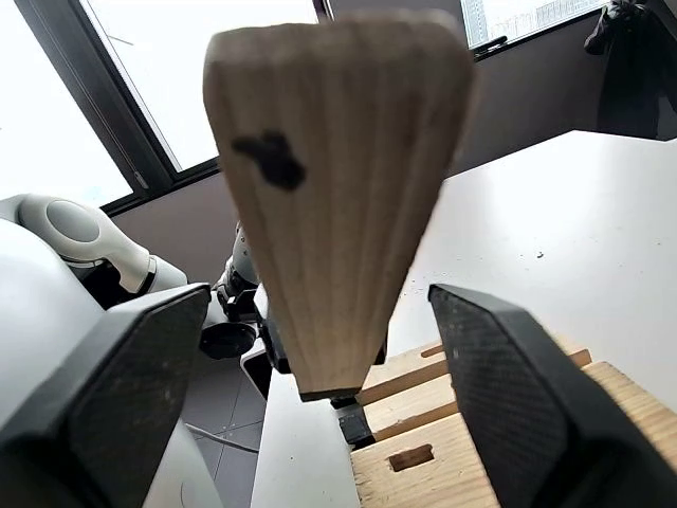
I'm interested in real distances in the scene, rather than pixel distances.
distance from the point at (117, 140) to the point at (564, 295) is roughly 159 cm
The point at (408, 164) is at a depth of 7 cm.
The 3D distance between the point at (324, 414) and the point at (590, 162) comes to 66 cm.
